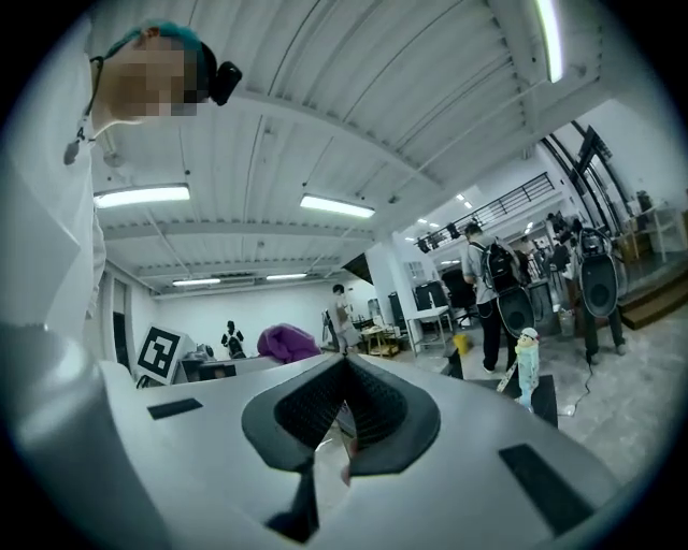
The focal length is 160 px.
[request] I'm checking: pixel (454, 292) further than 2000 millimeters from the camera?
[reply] yes
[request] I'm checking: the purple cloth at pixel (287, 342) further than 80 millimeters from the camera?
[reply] yes
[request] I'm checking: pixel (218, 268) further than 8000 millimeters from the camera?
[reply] no
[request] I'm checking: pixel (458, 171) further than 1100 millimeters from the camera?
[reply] yes
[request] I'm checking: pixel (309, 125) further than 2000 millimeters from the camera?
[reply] no
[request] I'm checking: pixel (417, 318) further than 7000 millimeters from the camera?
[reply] no
